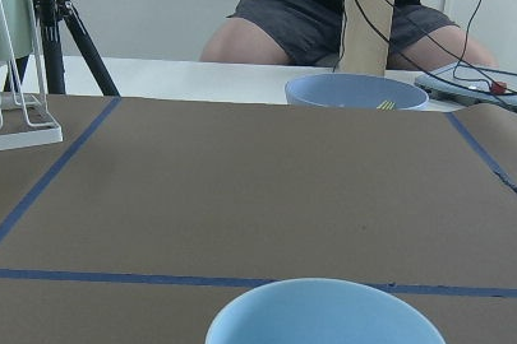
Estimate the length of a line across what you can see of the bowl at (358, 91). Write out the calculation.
Actual size ≈ 19.4 cm
Edge pixels: (286, 87), (426, 94)
Size in the image = √((426 - 286)² + (94 - 87)²) = 140 px
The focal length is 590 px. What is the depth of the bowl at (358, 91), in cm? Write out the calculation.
Distance = focal length · actual size / size in the image = 590 · 19.4 / 140 = 81.8 cm
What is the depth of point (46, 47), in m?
0.82
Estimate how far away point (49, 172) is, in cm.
50.8
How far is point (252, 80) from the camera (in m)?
1.22
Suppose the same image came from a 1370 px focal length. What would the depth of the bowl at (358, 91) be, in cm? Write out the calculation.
Distance = focal length · actual size / size in the image = 1370 · 19.4 / 140 = 189.8 cm
